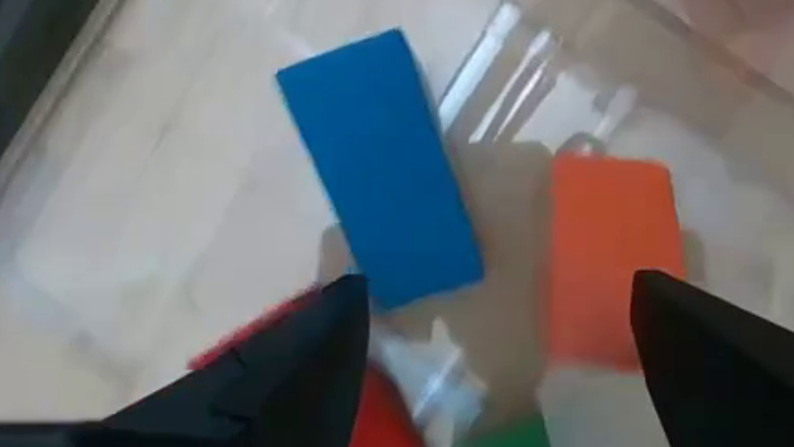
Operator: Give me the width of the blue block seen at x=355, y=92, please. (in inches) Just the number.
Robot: 1.1
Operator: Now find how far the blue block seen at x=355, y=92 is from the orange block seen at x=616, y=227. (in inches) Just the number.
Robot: 2.7
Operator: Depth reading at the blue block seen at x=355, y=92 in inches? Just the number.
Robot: 5.3
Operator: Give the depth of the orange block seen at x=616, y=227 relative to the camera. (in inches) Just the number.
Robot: 5.7
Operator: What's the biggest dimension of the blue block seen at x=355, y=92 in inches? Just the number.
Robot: 2.4
